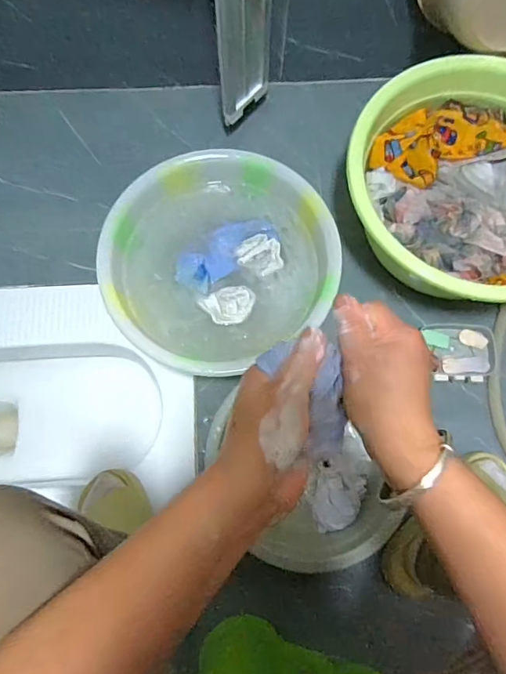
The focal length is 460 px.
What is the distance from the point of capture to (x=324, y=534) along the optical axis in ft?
2.23

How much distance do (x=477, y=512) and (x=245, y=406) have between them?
14.6 centimetres

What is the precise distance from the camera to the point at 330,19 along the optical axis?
0.82 meters

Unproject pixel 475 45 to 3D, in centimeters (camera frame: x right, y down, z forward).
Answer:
(33.8, -44.1, 70.1)

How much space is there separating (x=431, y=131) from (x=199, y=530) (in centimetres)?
73.0

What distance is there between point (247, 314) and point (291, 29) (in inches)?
20.68

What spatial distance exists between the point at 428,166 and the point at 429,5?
0.843 feet

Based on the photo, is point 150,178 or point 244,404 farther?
point 150,178

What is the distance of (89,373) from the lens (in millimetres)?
991

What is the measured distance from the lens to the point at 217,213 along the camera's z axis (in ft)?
2.52

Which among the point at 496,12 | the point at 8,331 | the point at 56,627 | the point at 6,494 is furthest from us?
the point at 8,331

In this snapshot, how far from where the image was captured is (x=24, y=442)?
36.06 inches

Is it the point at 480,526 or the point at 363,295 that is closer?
the point at 480,526

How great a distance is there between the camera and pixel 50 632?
0.23m

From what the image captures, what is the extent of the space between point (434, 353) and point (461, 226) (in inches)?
8.09

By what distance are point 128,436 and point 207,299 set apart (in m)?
0.43

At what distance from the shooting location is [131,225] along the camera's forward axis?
28.29 inches

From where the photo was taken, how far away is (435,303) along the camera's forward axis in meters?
0.78

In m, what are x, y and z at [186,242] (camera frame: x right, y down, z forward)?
(-0.109, -0.155, 0.761)

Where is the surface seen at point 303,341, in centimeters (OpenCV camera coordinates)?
(3.3, 0.3, 29.7)

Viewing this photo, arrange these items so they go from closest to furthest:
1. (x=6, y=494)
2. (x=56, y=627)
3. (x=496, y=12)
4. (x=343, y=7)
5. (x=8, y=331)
1. (x=56, y=627)
2. (x=6, y=494)
3. (x=496, y=12)
4. (x=343, y=7)
5. (x=8, y=331)

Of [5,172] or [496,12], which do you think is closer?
[496,12]

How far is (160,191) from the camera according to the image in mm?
731
